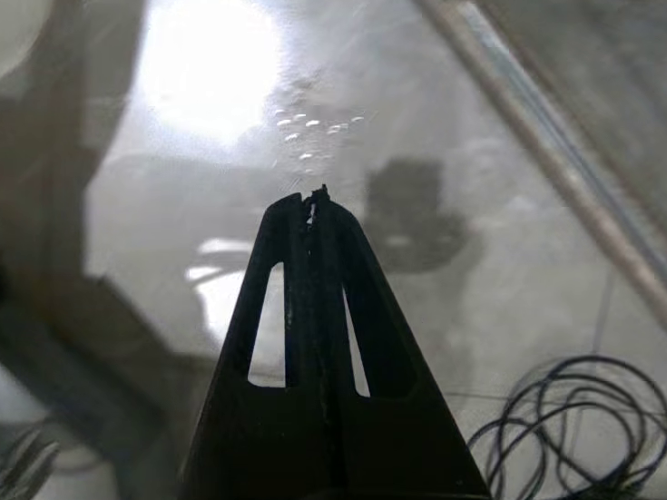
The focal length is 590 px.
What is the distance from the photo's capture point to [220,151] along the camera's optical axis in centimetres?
56.7

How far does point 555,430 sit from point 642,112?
0.33 m

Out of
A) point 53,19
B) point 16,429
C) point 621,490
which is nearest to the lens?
point 16,429

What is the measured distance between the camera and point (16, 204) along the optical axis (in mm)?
564

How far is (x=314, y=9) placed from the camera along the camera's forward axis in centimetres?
54.5

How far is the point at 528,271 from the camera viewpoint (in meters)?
0.61

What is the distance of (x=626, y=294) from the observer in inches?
24.60

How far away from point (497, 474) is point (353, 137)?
1.282 feet

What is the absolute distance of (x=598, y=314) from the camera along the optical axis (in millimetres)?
628

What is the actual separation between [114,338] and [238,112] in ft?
0.89

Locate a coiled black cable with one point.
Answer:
[583,434]

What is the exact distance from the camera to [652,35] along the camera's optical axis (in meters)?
0.56

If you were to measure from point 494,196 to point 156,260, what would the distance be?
343 mm

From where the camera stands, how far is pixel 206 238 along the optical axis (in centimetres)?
58.5

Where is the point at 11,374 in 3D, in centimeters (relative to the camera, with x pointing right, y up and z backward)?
(-21.7, -8.4, -36.7)

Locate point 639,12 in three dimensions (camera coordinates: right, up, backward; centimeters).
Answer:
(26.5, 20.9, -54.9)

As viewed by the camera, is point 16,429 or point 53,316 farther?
point 53,316

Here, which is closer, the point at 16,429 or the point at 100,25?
the point at 16,429
